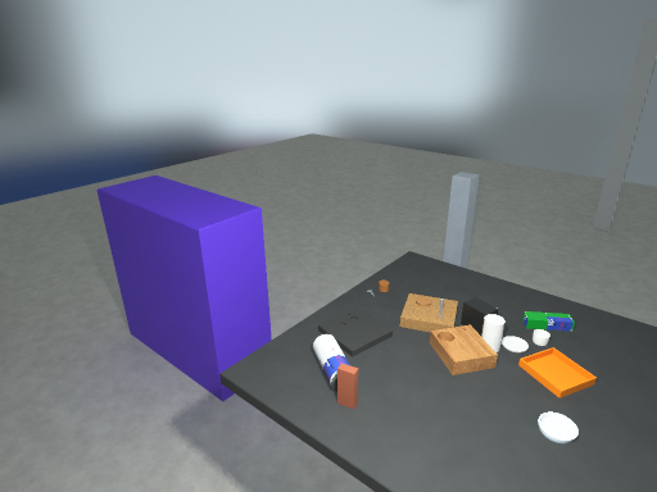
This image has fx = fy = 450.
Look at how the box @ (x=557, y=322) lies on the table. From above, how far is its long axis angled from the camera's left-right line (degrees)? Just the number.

8

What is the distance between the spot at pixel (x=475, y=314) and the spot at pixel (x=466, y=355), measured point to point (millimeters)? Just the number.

144

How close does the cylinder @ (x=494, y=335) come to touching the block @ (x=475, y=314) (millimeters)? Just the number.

15

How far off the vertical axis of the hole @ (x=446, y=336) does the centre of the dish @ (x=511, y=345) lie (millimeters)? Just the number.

160

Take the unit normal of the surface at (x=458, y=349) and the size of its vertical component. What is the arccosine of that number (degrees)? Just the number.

0

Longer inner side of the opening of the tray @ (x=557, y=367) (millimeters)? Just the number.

101

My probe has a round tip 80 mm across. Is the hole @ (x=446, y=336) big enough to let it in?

No

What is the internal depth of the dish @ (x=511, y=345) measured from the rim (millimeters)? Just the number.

8

